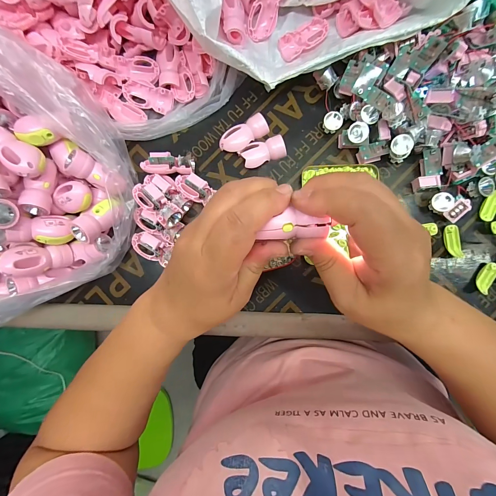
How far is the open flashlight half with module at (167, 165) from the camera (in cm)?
35.2
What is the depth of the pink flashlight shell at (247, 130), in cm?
35.5
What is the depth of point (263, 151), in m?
0.346
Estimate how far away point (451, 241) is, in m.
0.332
